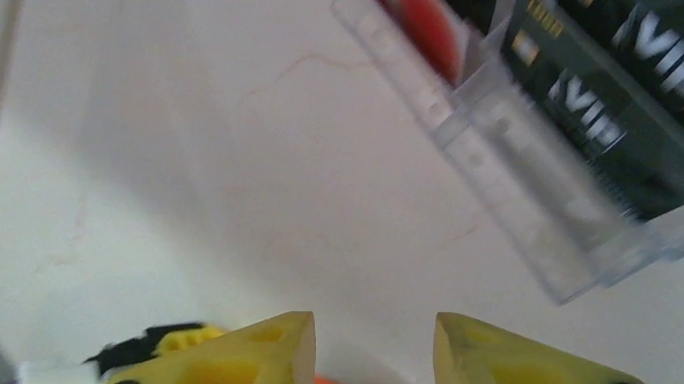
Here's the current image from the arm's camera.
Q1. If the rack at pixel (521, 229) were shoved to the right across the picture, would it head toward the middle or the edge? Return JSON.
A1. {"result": "the edge"}

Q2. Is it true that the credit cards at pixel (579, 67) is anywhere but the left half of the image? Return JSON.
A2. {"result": "yes"}

